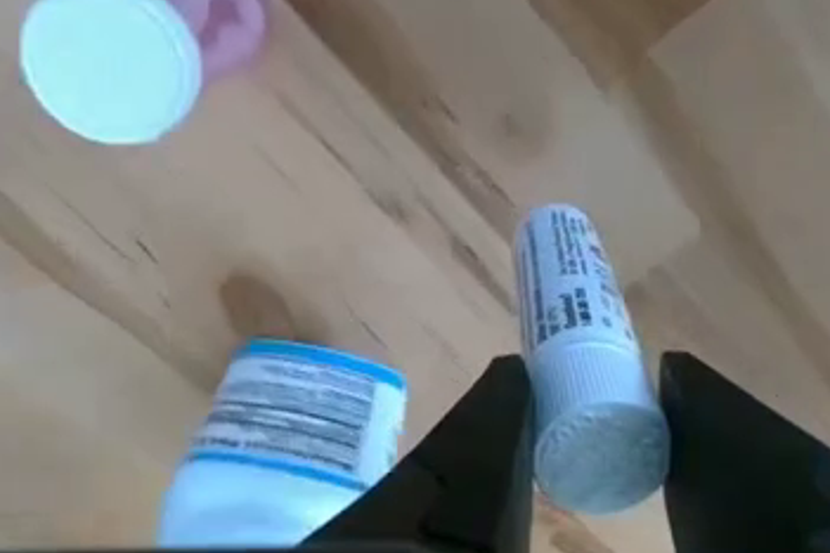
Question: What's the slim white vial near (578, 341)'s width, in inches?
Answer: 0.6 inches

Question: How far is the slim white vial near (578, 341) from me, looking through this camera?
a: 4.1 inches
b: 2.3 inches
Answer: a

